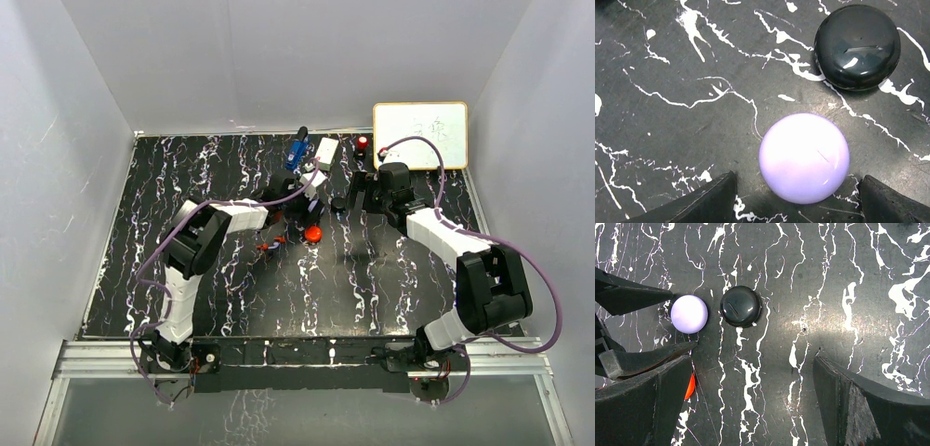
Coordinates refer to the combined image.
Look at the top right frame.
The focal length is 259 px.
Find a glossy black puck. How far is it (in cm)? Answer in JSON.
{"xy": [857, 37], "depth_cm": 13.8}
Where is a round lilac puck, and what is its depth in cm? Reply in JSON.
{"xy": [803, 157], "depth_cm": 13.3}
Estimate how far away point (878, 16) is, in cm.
14.1
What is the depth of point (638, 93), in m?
0.16
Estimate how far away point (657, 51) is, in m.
0.16
